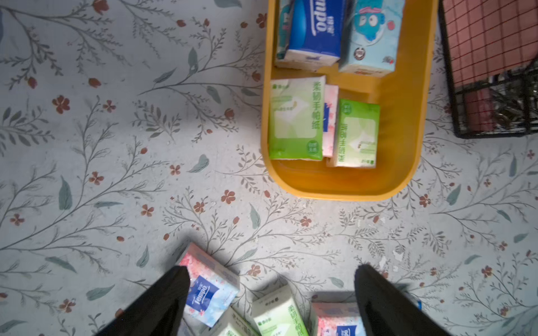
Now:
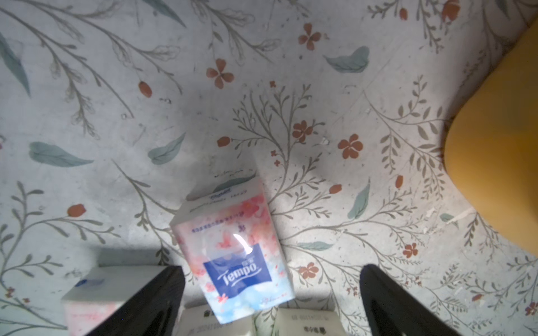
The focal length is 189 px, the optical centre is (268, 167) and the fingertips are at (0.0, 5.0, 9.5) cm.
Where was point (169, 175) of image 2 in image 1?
[151, 268]
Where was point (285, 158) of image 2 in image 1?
[200, 223]
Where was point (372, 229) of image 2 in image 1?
[272, 225]
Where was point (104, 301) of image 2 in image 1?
out of view
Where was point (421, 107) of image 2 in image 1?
[249, 156]
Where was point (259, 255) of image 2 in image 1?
[203, 280]
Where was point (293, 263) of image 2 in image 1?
[242, 271]
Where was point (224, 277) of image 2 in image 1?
[195, 301]
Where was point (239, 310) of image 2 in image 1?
[214, 313]
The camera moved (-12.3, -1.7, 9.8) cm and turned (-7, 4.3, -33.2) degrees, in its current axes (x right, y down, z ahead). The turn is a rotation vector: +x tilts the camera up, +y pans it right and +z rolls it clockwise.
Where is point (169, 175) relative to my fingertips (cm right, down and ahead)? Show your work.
In image 1: (151, 268)
Lens distortion: small
With the camera's turn undone = (151, 268) rotated by (7, -4.3, 33.2) degrees = (104, 162)
Disparity in x = 104 - 169 = -65 px
Pixels from centre = 104 - 268 = -164 px
Depth = (focal length * move right - pixels from centre * move ahead) / disparity = (189 * (-12.3) - (-164) * 9.8) / (-65) = (-2324.7 - (-1607.2)) / (-65) = -717.5 / (-65) = 11.0 cm
Right of the camera = (x - centre x) * depth / focal length = (169 - 268) * 11.0 / 189 = -5.8 cm
Down from the camera = (y - centre y) * depth / focal length = (175 - 167) * 11.0 / 189 = 0.5 cm
Offset = (right, down, depth) - fingertips = (-5.8, 0.5, 11.0) - (0.0, 5.0, 9.5) = (-5.8, -4.5, 1.5) cm
Between the fingers? no
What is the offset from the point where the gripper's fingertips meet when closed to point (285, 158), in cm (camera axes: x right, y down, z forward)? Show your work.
In image 1: (200, 223)
Lens distortion: small
With the camera's turn undone = (200, 223) rotated by (7, -4.3, 33.2) degrees = (172, 151)
Disparity in x = 172 - 285 = -113 px
Pixels from centre = 172 - 268 = -96 px
Depth = (focal length * move right - pixels from centre * move ahead) / disparity = (189 * (-12.3) - (-96) * 9.8) / (-113) = (-2324.7 - (-940.8)) / (-113) = -1383.9 / (-113) = 12.2 cm
Right of the camera = (x - centre x) * depth / focal length = (285 - 268) * 12.2 / 189 = 1.1 cm
Down from the camera = (y - centre y) * depth / focal length = (158 - 167) * 12.2 / 189 = -0.6 cm
Offset = (right, down, depth) - fingertips = (1.1, -0.6, 12.2) - (0.0, 5.0, 9.5) = (1.1, -5.6, 2.7) cm
Between the fingers? no
